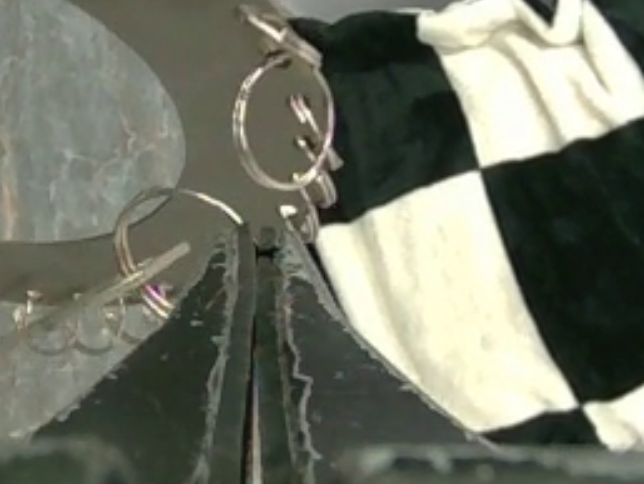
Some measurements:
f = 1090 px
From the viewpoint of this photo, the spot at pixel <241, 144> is 0.182 m away.
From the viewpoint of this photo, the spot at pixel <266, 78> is 0.176 m away.
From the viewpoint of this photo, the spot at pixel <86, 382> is 0.563 m away.
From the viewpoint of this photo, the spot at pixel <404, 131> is 0.704 m away.
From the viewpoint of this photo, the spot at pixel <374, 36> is 0.729 m away.
